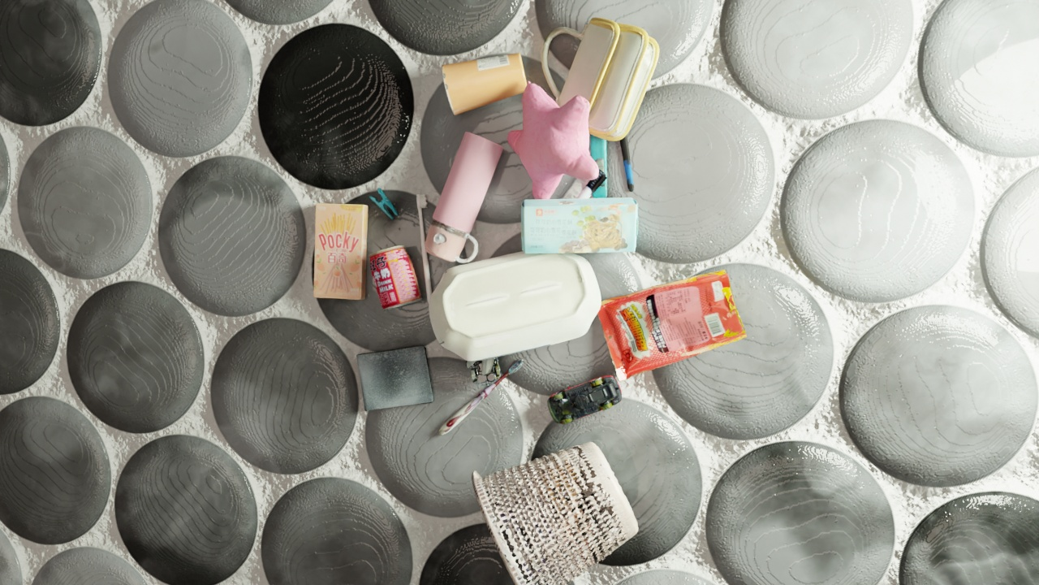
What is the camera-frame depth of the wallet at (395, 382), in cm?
123.3
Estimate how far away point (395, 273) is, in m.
1.164
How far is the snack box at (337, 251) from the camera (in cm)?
123.1
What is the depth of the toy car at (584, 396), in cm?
116.7
